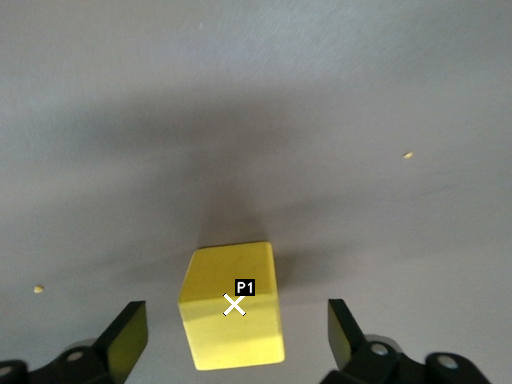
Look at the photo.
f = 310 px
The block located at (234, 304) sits 0.010 m from the gripper's fingertips.
